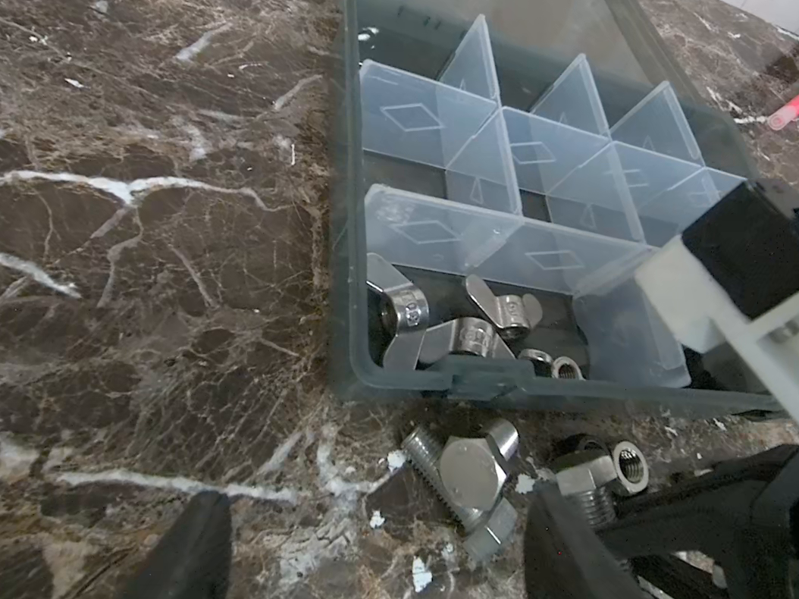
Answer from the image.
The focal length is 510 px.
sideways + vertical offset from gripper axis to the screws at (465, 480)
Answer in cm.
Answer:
You'd move 3.5 centimetres right and 7.4 centimetres down.
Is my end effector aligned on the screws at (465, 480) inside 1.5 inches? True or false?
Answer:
False.
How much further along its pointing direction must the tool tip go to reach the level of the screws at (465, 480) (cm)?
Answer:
6.9 centimetres ahead.
